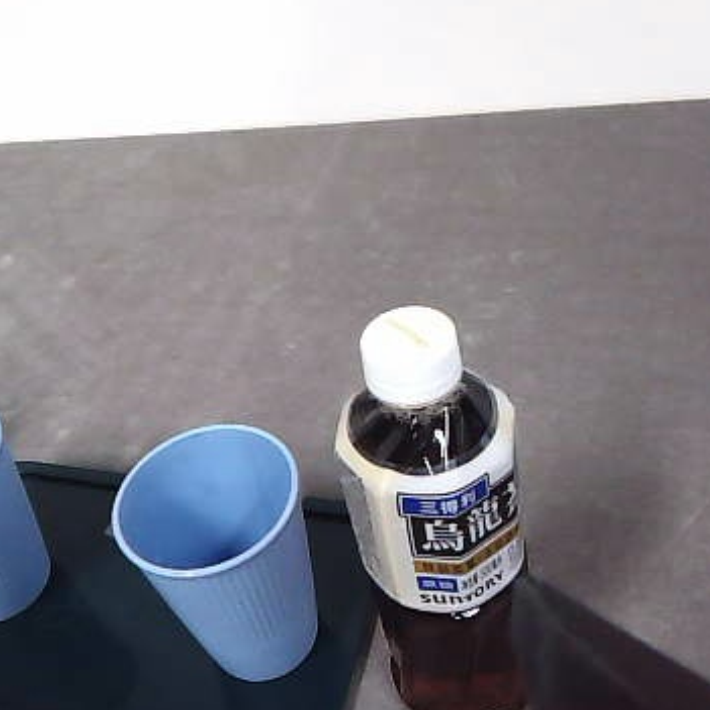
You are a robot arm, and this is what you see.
Down or up in the image: which way moves the gripper away from the tray @ (x=96, y=672)?
=> up
which way do i move the gripper sideways to line up with the tray @ (x=96, y=672)?
=> left
Moving right, would the gripper be retreating from the bottle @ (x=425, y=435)? Yes or no?
=> no
To get to the bottle, which way along the depth axis does the tray @ (x=96, y=672) move, closer to the camera or farther from it?
=> closer
